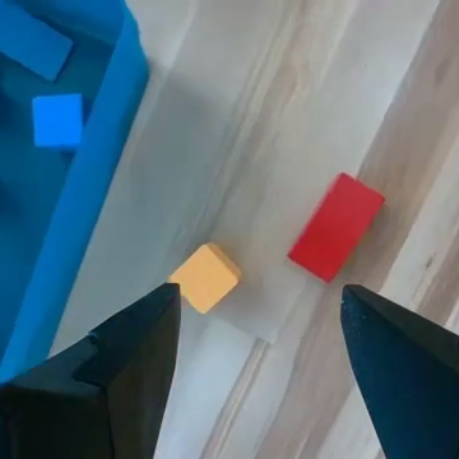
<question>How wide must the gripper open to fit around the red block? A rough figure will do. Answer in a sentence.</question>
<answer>It's about 3 centimetres across.</answer>
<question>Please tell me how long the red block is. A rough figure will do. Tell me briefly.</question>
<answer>Roughly 6 centimetres at its longest.</answer>
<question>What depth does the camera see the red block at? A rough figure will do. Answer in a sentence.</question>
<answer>I'd estimate 24 centimetres.</answer>
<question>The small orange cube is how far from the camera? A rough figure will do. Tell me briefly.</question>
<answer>Maybe 23 centimetres.</answer>
